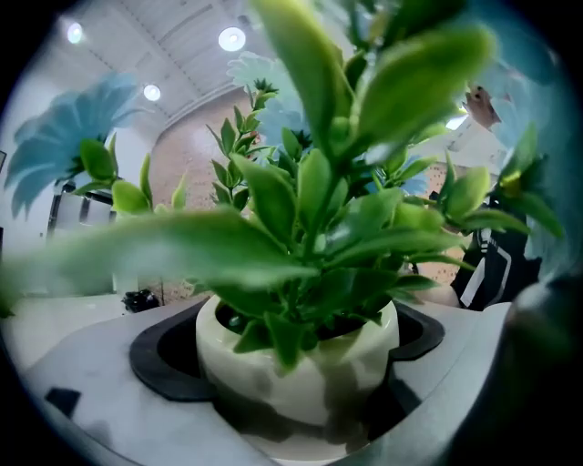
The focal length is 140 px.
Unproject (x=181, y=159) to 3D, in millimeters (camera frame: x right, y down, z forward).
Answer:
(-2484, -1590, 2329)

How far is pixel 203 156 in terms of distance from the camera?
2.17 meters

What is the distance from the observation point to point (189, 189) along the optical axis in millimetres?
2093

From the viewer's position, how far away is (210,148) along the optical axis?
2163 mm

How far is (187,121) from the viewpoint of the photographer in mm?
2681

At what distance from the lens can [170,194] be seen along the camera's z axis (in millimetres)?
2213

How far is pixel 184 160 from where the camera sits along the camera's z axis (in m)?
2.30

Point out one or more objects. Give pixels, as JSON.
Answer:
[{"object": "flower pot", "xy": [301, 364]}]

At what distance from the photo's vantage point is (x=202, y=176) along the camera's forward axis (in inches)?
81.71

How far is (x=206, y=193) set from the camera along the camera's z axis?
1.99 metres
